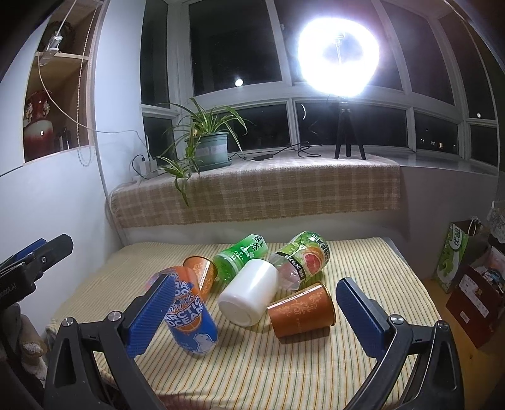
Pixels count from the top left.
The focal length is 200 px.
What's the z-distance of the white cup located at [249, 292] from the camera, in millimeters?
271
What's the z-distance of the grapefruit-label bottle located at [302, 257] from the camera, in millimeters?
325
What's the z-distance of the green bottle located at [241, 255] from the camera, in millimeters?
385
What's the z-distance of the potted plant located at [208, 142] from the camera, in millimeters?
578
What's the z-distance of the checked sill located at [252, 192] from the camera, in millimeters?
494
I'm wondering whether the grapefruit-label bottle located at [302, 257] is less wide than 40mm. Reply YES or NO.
NO
